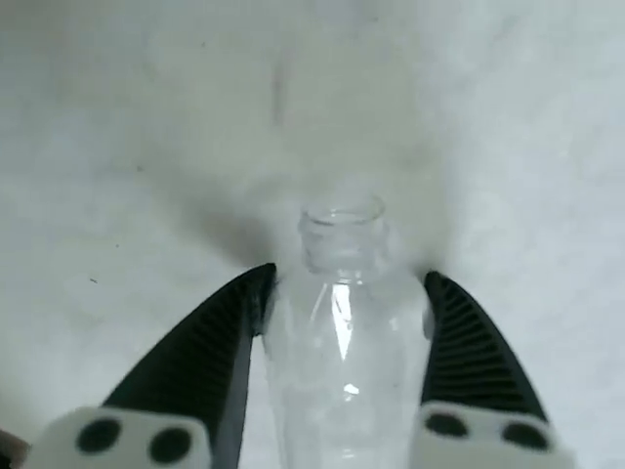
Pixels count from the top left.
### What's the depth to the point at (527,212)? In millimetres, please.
Looks like 124 mm.

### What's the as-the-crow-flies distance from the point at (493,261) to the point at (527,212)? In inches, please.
roughly 0.7 in

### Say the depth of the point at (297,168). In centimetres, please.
It's 12.4 cm away.

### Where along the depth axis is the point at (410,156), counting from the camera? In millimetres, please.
120 mm from the camera.

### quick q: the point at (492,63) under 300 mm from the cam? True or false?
true

